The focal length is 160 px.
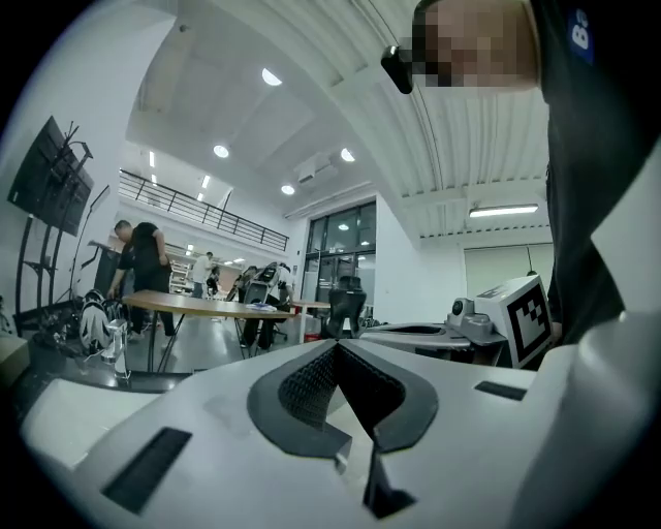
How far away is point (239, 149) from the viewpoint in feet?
14.067

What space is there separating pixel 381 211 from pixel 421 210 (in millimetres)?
2161

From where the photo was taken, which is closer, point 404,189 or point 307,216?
point 404,189

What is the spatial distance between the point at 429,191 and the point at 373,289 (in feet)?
10.808

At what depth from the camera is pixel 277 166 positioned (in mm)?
5202

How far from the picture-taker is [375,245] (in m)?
4.935

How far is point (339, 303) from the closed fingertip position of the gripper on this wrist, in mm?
1995

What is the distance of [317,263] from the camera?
246.32 inches

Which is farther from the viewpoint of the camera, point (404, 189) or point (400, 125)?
point (404, 189)

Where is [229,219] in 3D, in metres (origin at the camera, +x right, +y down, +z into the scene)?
(-3.951, -1.713, 5.275)

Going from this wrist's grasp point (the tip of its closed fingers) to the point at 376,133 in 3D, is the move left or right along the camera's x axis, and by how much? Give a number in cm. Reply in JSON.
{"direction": "right", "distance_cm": 46.2}

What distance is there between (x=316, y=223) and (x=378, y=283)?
4.004m

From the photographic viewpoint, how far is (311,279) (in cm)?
629.5

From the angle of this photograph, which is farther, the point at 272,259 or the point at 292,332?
the point at 272,259

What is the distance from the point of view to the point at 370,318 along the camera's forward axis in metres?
3.926

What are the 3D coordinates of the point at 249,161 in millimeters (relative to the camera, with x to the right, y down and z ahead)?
(-3136, -3889, 4886)

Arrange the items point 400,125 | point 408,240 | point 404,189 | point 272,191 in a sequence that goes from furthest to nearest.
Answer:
point 272,191 > point 408,240 > point 404,189 > point 400,125

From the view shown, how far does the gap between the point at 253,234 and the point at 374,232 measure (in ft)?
15.597

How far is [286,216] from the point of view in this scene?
709.5cm

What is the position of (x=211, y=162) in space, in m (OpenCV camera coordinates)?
(-4.554, -3.821, 4.371)

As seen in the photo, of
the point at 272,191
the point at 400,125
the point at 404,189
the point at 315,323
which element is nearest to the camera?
the point at 400,125

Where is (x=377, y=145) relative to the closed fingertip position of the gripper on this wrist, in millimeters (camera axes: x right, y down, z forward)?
(485, -1337, 1297)

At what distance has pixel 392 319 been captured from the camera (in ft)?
12.373

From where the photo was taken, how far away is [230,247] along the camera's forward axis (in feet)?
16.772

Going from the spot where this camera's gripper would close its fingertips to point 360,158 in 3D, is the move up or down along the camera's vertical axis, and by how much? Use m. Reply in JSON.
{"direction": "up", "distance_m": 1.175}

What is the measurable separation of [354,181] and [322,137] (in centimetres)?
192.7

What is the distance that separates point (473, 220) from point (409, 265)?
1.858 meters
